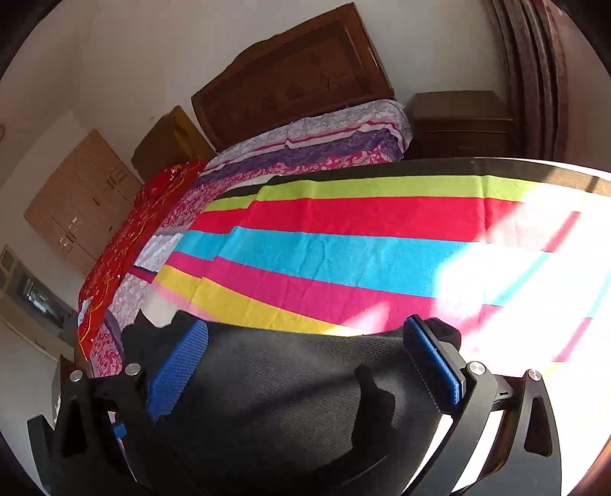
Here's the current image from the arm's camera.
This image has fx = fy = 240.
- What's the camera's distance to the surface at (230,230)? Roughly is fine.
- Around 46 cm.
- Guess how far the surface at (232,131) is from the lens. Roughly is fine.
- Around 155 cm.
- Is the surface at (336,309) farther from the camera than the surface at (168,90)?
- No.
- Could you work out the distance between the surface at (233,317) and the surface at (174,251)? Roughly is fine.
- Around 36 cm.
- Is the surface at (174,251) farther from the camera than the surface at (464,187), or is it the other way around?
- The surface at (174,251).
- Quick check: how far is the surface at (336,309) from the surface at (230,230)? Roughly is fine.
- Around 31 cm.
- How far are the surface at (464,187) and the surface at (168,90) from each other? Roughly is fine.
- Around 239 cm.
